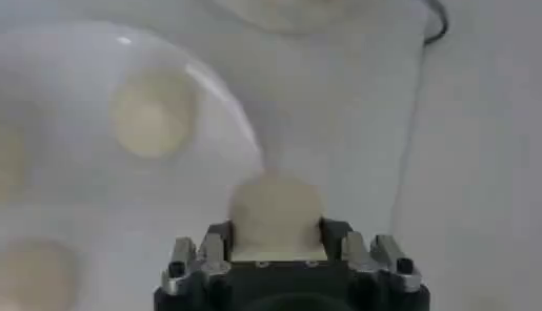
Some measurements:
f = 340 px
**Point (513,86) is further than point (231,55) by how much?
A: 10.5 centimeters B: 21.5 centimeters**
B

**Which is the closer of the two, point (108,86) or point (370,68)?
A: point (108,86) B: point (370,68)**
A

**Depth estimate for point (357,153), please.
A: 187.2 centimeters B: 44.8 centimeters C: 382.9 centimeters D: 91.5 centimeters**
B

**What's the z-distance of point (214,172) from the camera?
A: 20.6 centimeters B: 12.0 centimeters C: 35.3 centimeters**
C

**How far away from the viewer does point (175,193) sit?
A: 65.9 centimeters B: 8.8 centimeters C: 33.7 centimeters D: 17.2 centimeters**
C

